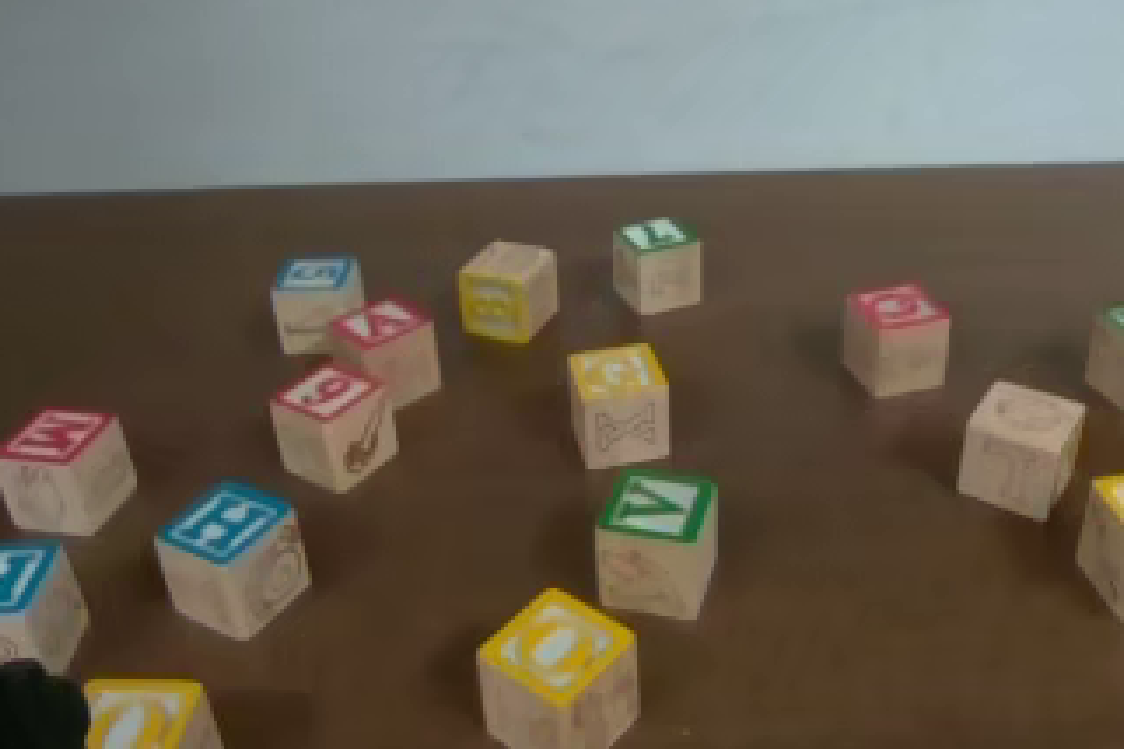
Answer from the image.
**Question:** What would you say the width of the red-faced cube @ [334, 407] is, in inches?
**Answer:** The red-faced cube @ [334, 407]: about 1.7 in.

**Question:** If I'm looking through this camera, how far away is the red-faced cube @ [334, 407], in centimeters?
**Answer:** About 39.5 cm.

